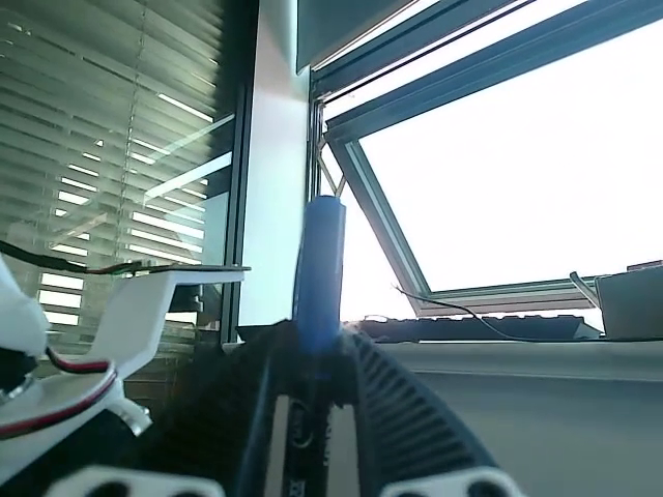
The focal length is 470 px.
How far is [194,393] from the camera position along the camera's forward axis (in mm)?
97

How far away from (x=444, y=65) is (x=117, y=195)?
0.581 meters

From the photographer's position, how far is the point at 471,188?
0.829 metres

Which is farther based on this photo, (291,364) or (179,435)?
(291,364)

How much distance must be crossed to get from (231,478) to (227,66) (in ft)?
2.966

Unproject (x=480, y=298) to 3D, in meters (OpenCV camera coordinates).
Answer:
(0.243, 0.089, 0.840)

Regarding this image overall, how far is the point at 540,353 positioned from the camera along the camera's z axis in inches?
15.22

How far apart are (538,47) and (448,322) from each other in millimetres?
503

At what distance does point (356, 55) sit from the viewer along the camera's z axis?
0.906 meters

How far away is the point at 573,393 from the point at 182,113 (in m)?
0.723

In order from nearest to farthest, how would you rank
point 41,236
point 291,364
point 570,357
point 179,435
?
point 179,435
point 291,364
point 570,357
point 41,236

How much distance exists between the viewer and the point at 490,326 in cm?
42.3

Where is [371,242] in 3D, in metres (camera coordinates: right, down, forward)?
(0.052, -0.012, 0.912)

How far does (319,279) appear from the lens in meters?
0.121

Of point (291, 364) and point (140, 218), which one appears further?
point (140, 218)

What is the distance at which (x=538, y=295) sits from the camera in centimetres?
77.4

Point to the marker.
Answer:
(318,260)

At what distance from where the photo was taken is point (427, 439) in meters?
0.087
